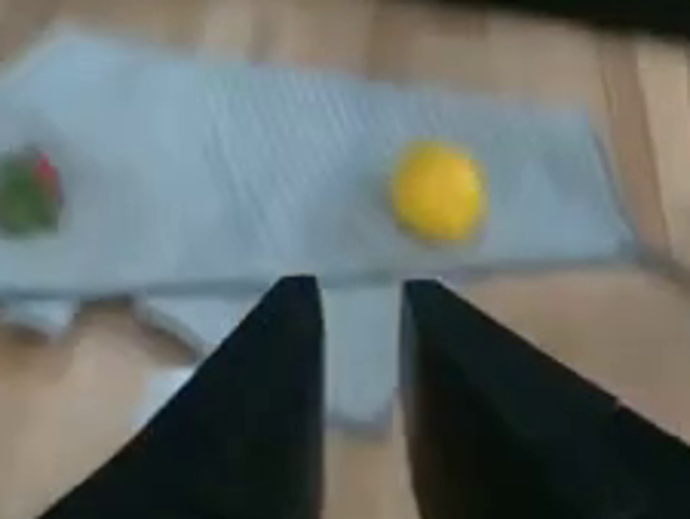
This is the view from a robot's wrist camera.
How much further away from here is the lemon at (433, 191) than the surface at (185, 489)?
0.407 metres
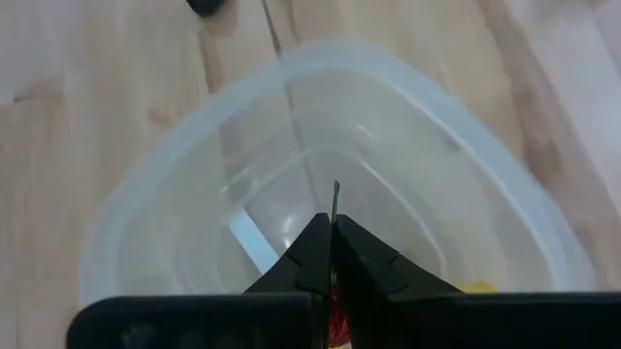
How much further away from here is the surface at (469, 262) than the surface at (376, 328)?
0.101 metres
